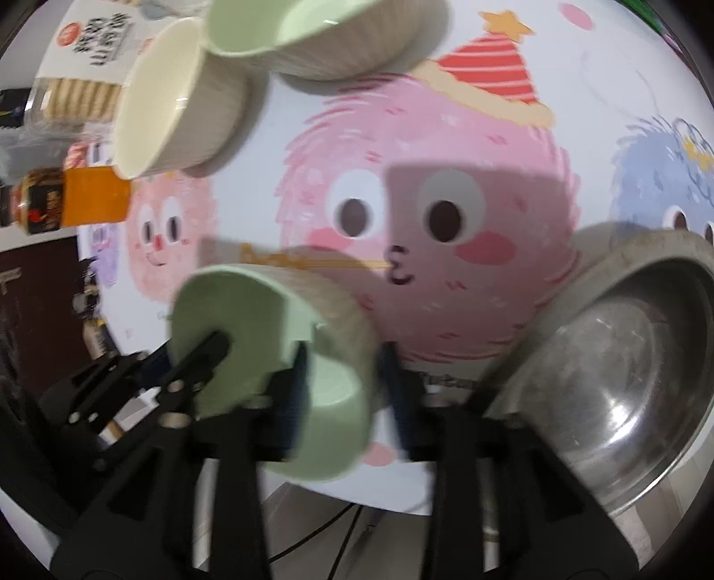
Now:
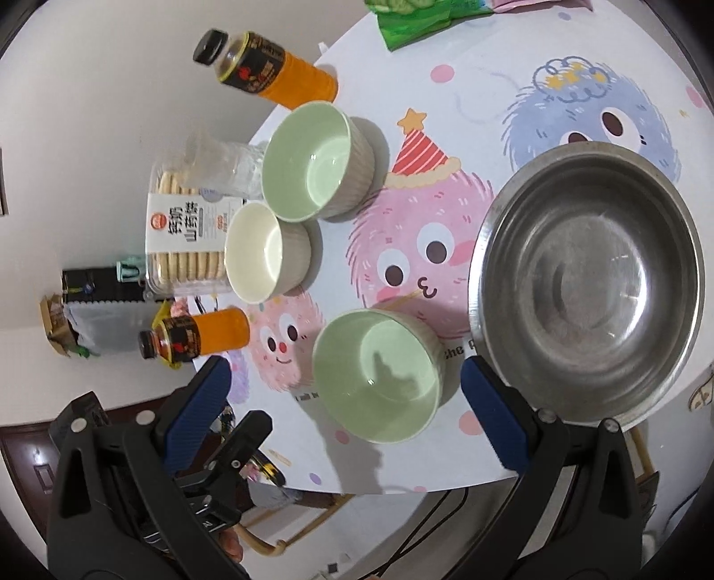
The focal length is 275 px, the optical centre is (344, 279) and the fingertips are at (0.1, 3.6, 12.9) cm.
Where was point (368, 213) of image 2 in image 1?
[359, 99]
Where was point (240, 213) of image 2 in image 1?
[166, 33]
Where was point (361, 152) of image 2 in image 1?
[404, 6]
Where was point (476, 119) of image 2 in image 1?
[596, 92]
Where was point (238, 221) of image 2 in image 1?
[158, 45]
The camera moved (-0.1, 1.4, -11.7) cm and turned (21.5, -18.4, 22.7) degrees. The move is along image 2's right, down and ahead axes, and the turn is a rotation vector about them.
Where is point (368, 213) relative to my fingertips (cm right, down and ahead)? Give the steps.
Match in image 1: (359, 99)
Lens distortion: too large to triangulate
Estimated depth ≈ 26.4 cm
Right of the camera ≈ 2.4 cm
Down from the camera ≈ -6.5 cm
From the fingertips = (right, down, depth) − fingertips = (2.4, -6.5, 26.4) − (0.1, 3.6, 12.9) = (2.3, -10.1, 13.5) cm
Between the fingers? no
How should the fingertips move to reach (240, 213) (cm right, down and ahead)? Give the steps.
Match in image 1: (166, 33)
Lens distortion: too large to triangulate
Estimated depth ≈ 30.0 cm
Right of the camera ≈ -12.1 cm
Down from the camera ≈ -7.8 cm
From the fingertips = (right, down, depth) − fingertips = (-12.1, -7.8, 30.0) − (0.1, 3.6, 12.9) = (-12.2, -11.4, 17.1) cm
Between the fingers? no
